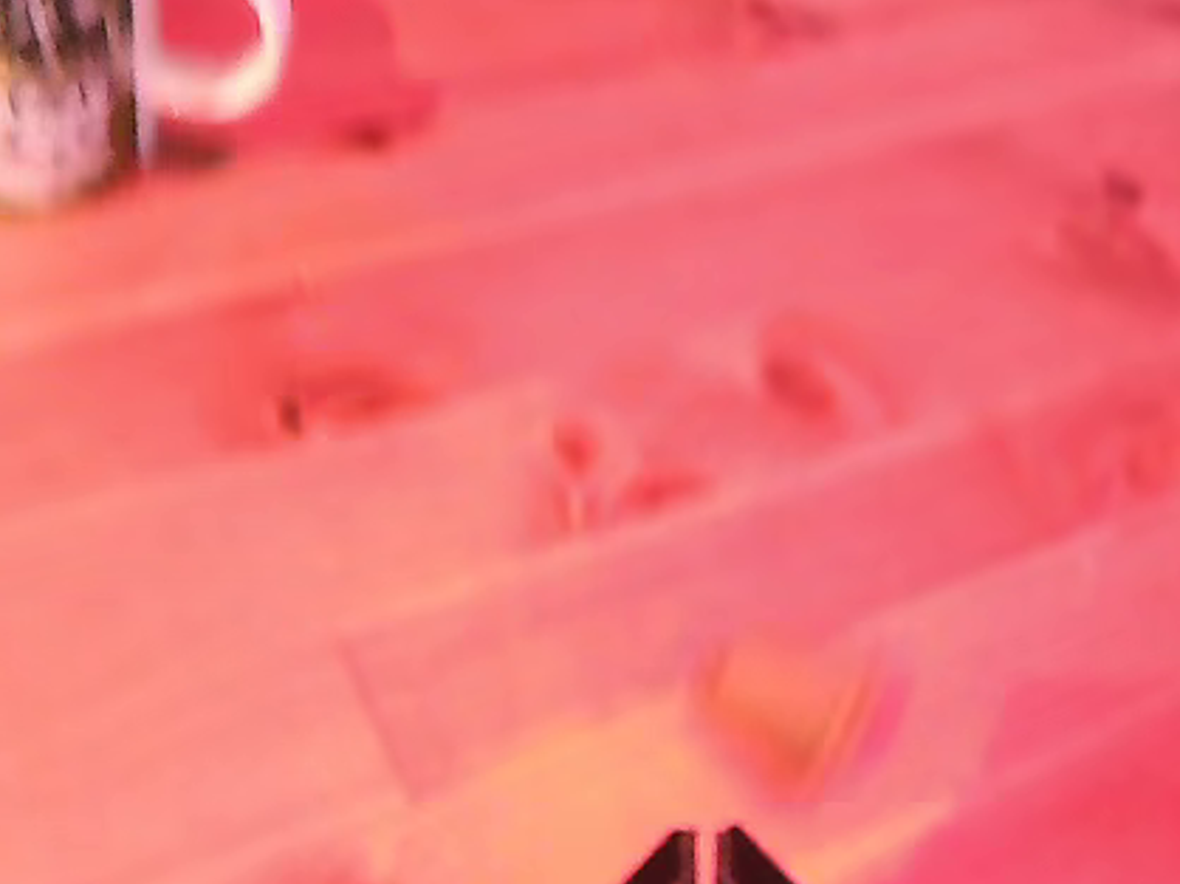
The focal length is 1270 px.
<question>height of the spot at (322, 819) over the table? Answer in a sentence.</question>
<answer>It's 0.0cm up.</answer>
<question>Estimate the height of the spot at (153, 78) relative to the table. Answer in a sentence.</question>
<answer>It's 2.7cm up.</answer>
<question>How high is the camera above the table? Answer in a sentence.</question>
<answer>The camera is at 26.4cm.</answer>
